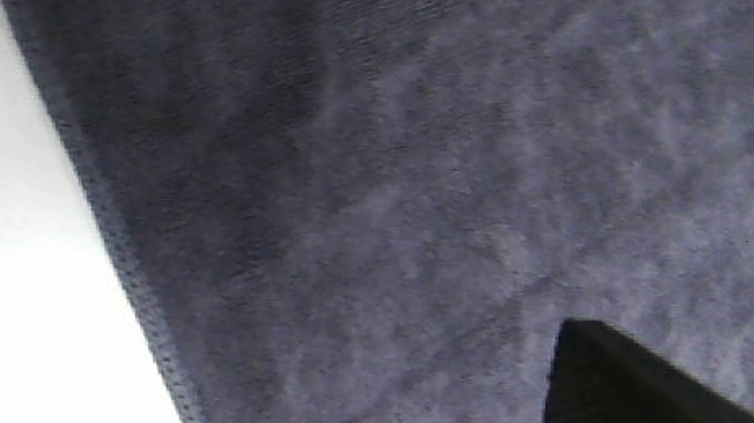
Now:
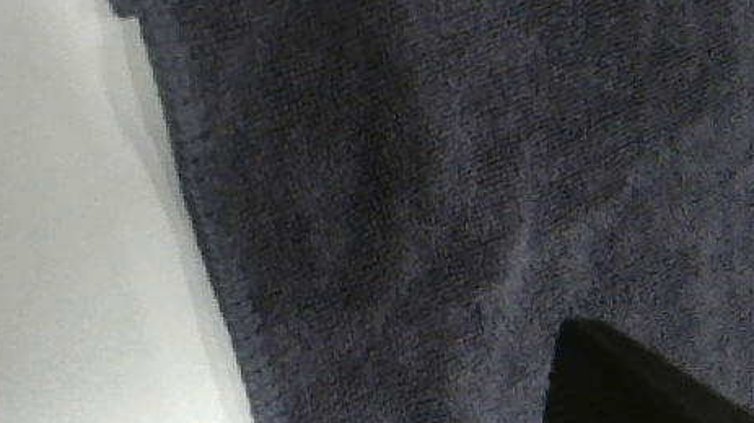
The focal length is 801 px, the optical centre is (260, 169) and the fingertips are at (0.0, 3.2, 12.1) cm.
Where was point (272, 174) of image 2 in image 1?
[89, 19]
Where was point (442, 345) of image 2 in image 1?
[260, 171]
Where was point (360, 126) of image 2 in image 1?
out of view
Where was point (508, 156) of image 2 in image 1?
[307, 12]
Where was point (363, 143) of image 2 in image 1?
out of view
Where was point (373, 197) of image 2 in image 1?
[184, 43]
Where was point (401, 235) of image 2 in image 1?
[214, 76]
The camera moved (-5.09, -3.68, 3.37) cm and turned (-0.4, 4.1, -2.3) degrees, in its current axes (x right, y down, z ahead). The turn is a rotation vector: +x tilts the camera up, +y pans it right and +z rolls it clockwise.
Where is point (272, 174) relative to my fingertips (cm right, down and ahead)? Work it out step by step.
Same point in image 1: (89, 19)
Lens distortion: small
Corrected for the turn = (89, 19) rotated by (0.4, -4.1, 2.3) degrees = (34, 2)
Parallax in x = 34 - 272 = -238 px
Pixels from centre = 34 - 260 = -226 px
Depth = (focal length × move right - pixels from centre × move ahead) / parallax = (801 × (-5.09) - (-226) × 3.37) / (-238) = (-4077.09 - (-761.62)) / (-238) = -3315.47 / (-238) = 13.9 cm
Right of the camera = (x - centre x) × depth / focal length = (272 - 260) × 13.9 / 801 = 0.2 cm
Down from the camera = (y - centre y) × depth / focal length = (174 - 169) × 13.9 / 801 = 0.1 cm
From the fingertips = (right, down, depth) - fingertips = (0.2, 0.1, 13.9) - (0.0, 3.2, 12.1) = (0.2, -3.1, 1.8) cm
Between the fingers? no
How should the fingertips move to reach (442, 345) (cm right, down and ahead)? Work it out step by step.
Same point in image 1: (260, 171)
Lens distortion: small
Corrected for the turn = (260, 171) rotated by (0.4, -4.1, 2.3) degrees = (203, 164)
Parallax in x = 203 - 442 = -239 px
Pixels from centre = 203 - 260 = -57 px
Depth = (focal length × move right - pixels from centre × move ahead) / parallax = (801 × (-5.09) - (-57) × 3.37) / (-239) = (-4077.09 - (-192.09)) / (-239) = -3885 / (-239) = 16.3 cm
Right of the camera = (x - centre x) × depth / focal length = (442 - 260) × 16.3 / 801 = 3.7 cm
Down from the camera = (y - centre y) × depth / focal length = (345 - 169) × 16.3 / 801 = 3.6 cm
From the fingertips = (right, down, depth) - fingertips = (3.7, 3.6, 16.3) - (0.0, 3.2, 12.1) = (3.7, 0.4, 4.2) cm
Between the fingers? no
